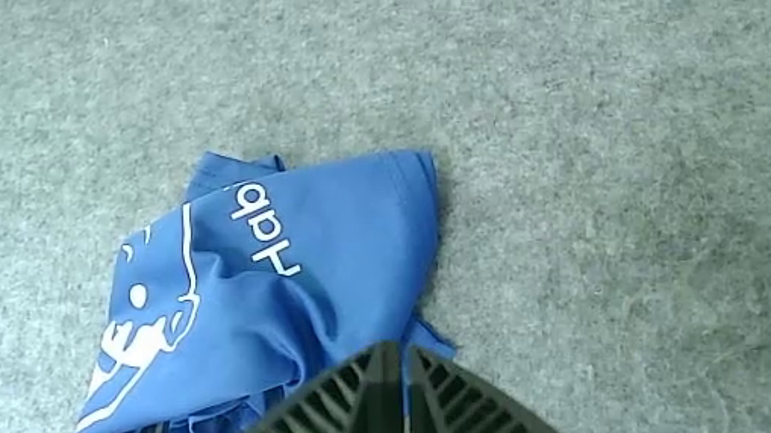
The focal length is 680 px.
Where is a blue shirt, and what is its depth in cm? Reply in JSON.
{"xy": [280, 268], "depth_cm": 32.5}
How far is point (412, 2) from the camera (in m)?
0.386
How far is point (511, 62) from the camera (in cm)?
36.3
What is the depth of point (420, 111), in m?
0.367
